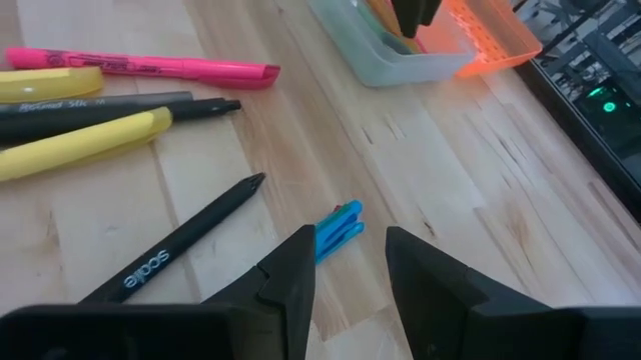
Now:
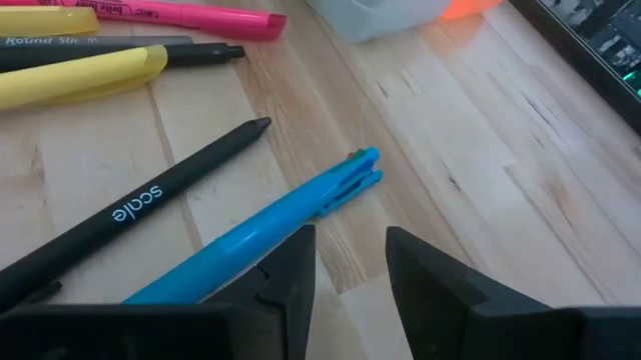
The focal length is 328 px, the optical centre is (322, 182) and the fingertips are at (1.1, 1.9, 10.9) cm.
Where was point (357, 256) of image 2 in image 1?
[340, 305]
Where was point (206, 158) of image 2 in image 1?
[206, 218]
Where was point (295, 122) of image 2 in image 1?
[287, 174]
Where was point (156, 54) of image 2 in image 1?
[161, 117]
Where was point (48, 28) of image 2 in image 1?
[58, 91]
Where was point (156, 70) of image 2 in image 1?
[160, 131]
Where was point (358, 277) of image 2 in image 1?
[340, 325]
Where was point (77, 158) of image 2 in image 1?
[88, 221]
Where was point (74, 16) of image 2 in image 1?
[82, 79]
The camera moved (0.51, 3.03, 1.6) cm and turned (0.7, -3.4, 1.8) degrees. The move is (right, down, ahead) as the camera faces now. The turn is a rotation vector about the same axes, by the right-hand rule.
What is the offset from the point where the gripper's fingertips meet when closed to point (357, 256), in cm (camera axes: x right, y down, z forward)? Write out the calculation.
In image 1: (340, 305)
Lens distortion: small
Corrected for the turn = (340, 305) rotated by (-0.7, 3.4, -1.8) degrees = (364, 309)
Shift in y = 309 − 256 = 53 px
Pixels from centre = 309 − 182 = 127 px
Depth = (focal length × move down − pixels from centre × move ahead) ÷ shift = (328 × 3.03 − 127 × 1.6) ÷ 53 = (993.84 − 203.2) ÷ 53 = 790.64 ÷ 53 = 14.9 cm
Right of the camera = (x − centre x) × depth ÷ focal length = (357 − 322) × 14.9 ÷ 328 = 1.6 cm
Down from the camera = (y − centre y) × depth ÷ focal length = (256 − 182) × 14.9 ÷ 328 = 3.4 cm
From the fingertips = (right, down, depth) − fingertips = (1.6, 3.4, 14.9) − (1.1, 1.9, 10.9) = (0.5, 1.5, 4.0) cm
Would closing now pinch that exact spot? no
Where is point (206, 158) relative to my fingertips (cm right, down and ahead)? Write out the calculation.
In image 1: (206, 218)
Lens distortion: small
Corrected for the turn = (206, 218) rotated by (-0.7, 3.4, -1.8) degrees = (229, 225)
Shift in y = 225 − 158 = 67 px
Pixels from centre = 225 − 182 = 43 px
Depth = (focal length × move down − pixels from centre × move ahead) ÷ shift = (328 × 3.03 − 43 × 1.6) ÷ 67 = (993.84 − 68.8) ÷ 67 = 925.04 ÷ 67 = 13.8 cm
Right of the camera = (x − centre x) × depth ÷ focal length = (206 − 322) × 13.8 ÷ 328 = -4.9 cm
Down from the camera = (y − centre y) × depth ÷ focal length = (158 − 182) × 13.8 ÷ 328 = -1.0 cm
From the fingertips = (right, down, depth) − fingertips = (-4.9, -1.0, 13.8) − (1.1, 1.9, 10.9) = (-6.0, -2.9, 2.9) cm
Would closing now pinch that exact spot? no
